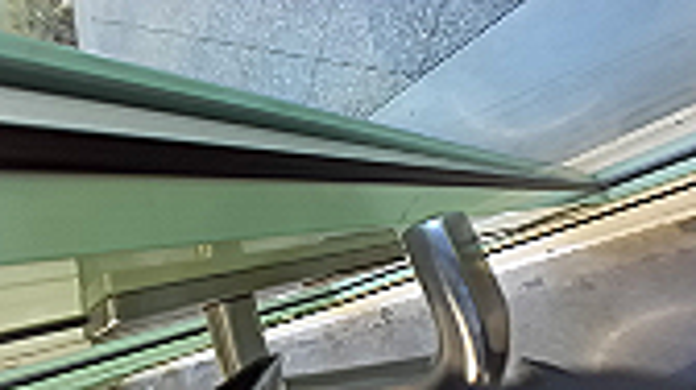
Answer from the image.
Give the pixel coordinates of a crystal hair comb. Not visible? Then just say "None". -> None
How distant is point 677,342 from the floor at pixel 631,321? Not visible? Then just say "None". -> About 8.8 cm.
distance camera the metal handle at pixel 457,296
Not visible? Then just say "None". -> I'd estimate 14.6 cm.
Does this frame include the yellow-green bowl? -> no
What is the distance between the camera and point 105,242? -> Depth: 11.6 cm.
